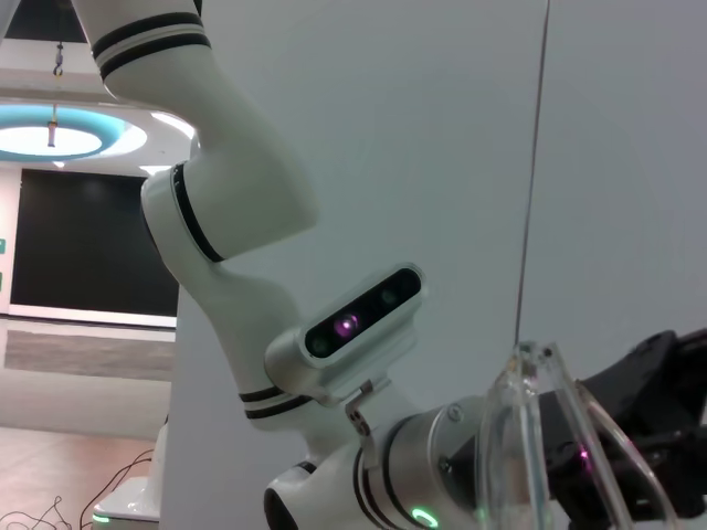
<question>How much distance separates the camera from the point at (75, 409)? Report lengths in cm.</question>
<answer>About 274.9cm.</answer>
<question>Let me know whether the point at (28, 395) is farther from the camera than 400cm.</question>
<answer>No.</answer>
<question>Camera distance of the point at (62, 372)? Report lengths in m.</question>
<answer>About 3.136m.</answer>
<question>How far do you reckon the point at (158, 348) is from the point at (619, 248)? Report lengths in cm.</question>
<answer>About 322.5cm.</answer>
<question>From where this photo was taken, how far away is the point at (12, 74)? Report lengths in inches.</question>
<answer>About 124.8in.</answer>
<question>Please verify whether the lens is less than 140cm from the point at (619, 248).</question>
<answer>Yes.</answer>
